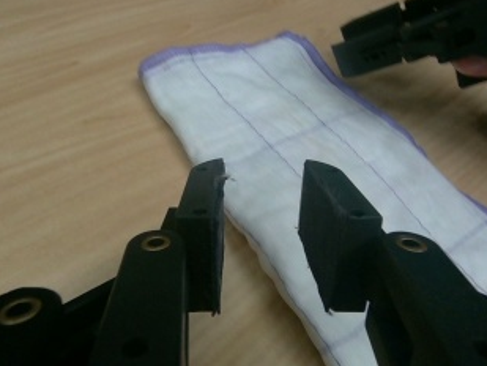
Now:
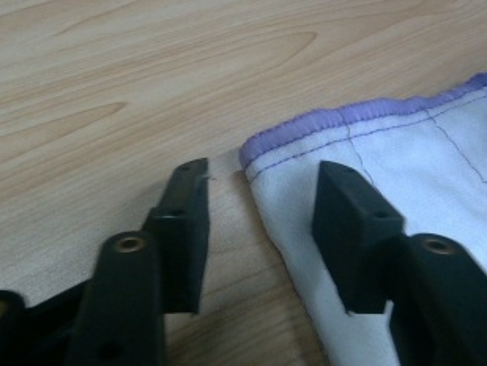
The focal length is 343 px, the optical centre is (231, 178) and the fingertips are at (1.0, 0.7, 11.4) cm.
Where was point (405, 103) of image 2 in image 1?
[233, 48]
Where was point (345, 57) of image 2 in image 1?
[207, 35]
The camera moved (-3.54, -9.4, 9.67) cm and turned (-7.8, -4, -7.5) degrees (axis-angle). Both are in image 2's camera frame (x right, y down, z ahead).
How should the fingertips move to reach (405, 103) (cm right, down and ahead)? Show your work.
In image 1: (233, 48)
Lens distortion: small
Corrected for the turn = (233, 48) rotated by (7.8, 4, 7.5) degrees = (279, -6)
Shift in x = 279 − 405 = -126 px
Pixels from centre = 279 − 231 = 48 px
Depth = (focal length × move right − pixels from centre × move ahead) ÷ shift = (343 × (-3.54) − 48 × 9.67) ÷ (-126) = (-1214.22 − 464.16) ÷ (-126) = -1678.38 ÷ (-126) = 13.3 cm
Right of the camera = (x − centre x) × depth ÷ focal length = (405 − 231) × 13.3 ÷ 343 = 6.7 cm
Down from the camera = (y − centre y) × depth ÷ focal length = (103 − 178) × 13.3 ÷ 343 = -2.9 cm
Offset = (right, down, depth) − fingertips = (6.7, -2.9, 13.3) − (1.0, 0.7, 11.4) = (5.7, -3.6, 1.9) cm
Is that point where the fingertips would close? no
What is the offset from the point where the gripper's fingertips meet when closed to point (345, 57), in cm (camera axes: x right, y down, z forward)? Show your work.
In image 1: (207, 35)
Lens distortion: small
Corrected for the turn = (207, 35) rotated by (7.8, 4, 7.5) degrees = (253, -24)
Shift in x = 253 − 345 = -92 px
Pixels from centre = 253 − 231 = 22 px
Depth = (focal length × move right − pixels from centre × move ahead) ÷ shift = (343 × (-3.54) − 22 × 9.67) ÷ (-92) = (-1214.22 − 212.74) ÷ (-92) = -1426.96 ÷ (-92) = 15.5 cm
Right of the camera = (x − centre x) × depth ÷ focal length = (345 − 231) × 15.5 ÷ 343 = 5.2 cm
Down from the camera = (y − centre y) × depth ÷ focal length = (57 − 178) × 15.5 ÷ 343 = -5.5 cm
Offset = (right, down, depth) − fingertips = (5.2, -5.5, 15.5) − (1.0, 0.7, 11.4) = (4.2, -6.2, 4.1) cm
Is that point where the fingertips would close? no
